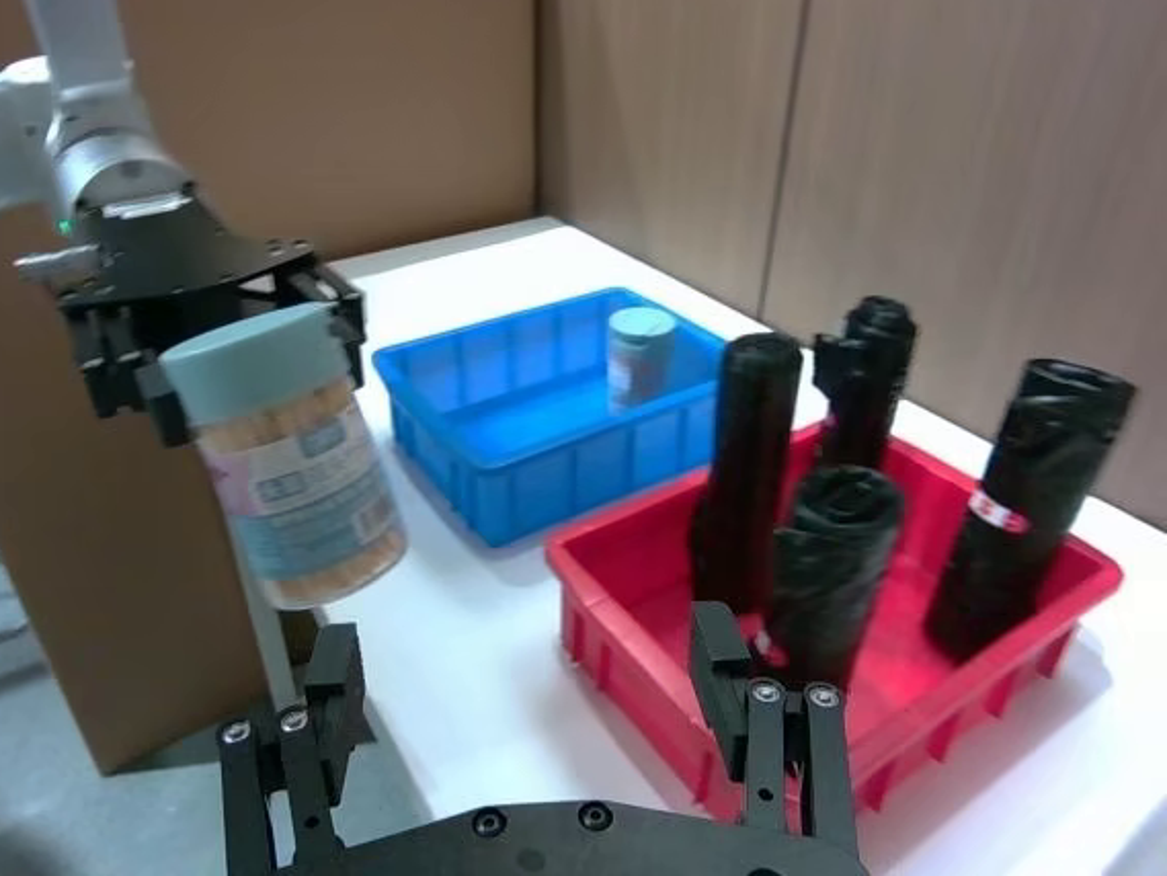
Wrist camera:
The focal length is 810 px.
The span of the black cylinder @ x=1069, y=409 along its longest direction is 164 millimetres.
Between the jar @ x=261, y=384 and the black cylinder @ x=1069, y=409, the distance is 350 millimetres.
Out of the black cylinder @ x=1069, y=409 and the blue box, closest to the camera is the black cylinder.
